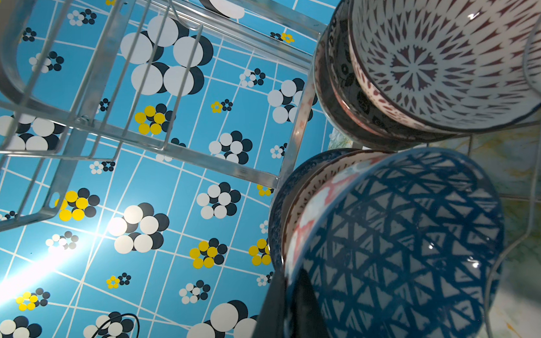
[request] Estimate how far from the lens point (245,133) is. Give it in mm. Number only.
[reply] 639
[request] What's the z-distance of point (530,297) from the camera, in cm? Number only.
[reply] 12.8
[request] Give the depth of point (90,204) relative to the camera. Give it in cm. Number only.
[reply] 62.0
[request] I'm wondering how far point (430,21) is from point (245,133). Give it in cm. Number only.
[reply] 53.0
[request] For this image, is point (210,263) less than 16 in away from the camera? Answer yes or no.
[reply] no
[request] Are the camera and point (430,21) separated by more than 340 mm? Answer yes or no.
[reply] no
